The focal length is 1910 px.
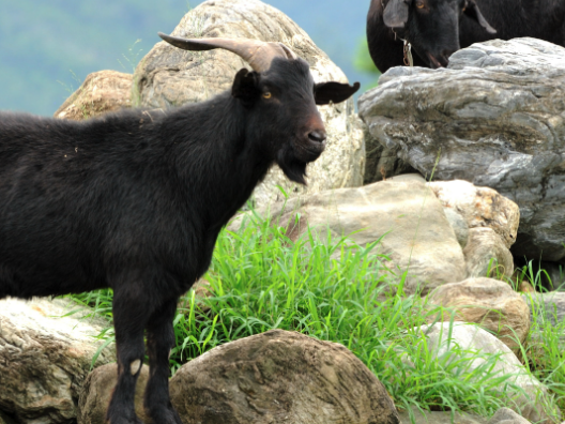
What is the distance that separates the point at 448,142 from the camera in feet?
48.7

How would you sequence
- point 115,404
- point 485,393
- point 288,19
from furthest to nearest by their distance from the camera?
point 288,19
point 485,393
point 115,404

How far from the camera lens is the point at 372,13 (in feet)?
59.7

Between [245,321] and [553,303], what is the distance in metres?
2.82

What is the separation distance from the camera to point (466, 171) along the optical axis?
48.3 feet

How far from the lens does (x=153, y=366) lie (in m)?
9.15

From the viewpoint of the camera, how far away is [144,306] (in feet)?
28.6

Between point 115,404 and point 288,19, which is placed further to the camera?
point 288,19

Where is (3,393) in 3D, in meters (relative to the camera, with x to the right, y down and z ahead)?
(-1.47, 0.96, 10.08)

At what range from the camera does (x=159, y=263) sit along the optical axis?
345 inches

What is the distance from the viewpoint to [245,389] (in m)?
9.09

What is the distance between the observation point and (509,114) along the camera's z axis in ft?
47.2

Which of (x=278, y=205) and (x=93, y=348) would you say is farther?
(x=278, y=205)

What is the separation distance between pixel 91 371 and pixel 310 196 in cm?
346

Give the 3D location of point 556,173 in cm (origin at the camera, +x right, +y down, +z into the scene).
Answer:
(205, -28, 1431)

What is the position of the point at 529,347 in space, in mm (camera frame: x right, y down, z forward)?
(1510, 829, 11754)

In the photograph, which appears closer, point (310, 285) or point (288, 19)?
point (310, 285)

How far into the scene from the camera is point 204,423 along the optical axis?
923cm

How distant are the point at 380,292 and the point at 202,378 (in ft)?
8.56

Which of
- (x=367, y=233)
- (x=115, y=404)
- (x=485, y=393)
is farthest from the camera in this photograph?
(x=367, y=233)

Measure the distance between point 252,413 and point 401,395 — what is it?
126 centimetres

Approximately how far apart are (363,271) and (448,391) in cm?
100

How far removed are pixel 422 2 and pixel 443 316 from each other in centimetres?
612
